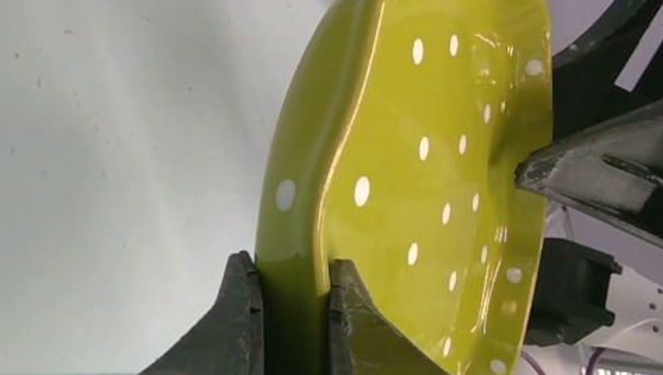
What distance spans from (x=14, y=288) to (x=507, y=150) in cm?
25.8

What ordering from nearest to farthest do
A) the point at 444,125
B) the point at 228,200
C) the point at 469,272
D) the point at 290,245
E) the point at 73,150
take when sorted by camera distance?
the point at 290,245, the point at 444,125, the point at 469,272, the point at 73,150, the point at 228,200

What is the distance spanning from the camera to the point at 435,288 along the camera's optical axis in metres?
0.22

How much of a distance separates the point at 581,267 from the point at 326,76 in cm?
45.7

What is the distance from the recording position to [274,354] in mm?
86

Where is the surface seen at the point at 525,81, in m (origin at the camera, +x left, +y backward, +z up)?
(-0.079, -0.249, 0.043)

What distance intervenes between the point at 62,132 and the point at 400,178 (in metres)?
0.24

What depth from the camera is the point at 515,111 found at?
0.833 feet

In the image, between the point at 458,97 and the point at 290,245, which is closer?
the point at 290,245

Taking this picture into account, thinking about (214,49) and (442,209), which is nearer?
(442,209)

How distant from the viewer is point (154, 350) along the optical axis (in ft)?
1.22

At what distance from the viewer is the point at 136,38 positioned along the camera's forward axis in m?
0.38

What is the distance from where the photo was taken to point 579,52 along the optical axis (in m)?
0.30

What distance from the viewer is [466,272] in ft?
0.79

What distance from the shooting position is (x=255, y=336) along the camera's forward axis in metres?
0.09

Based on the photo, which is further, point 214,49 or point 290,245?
point 214,49

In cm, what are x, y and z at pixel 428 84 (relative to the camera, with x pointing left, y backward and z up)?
(-3.0, -18.8, 3.2)

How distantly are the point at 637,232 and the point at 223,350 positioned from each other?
22.2 centimetres

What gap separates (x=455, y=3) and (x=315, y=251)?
0.12 meters

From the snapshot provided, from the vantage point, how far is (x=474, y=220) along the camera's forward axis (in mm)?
240

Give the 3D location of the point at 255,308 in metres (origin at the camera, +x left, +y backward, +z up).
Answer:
(0.014, -0.106, -0.021)

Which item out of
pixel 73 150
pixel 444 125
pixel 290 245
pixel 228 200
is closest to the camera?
pixel 290 245

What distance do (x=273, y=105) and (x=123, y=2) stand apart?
0.13m
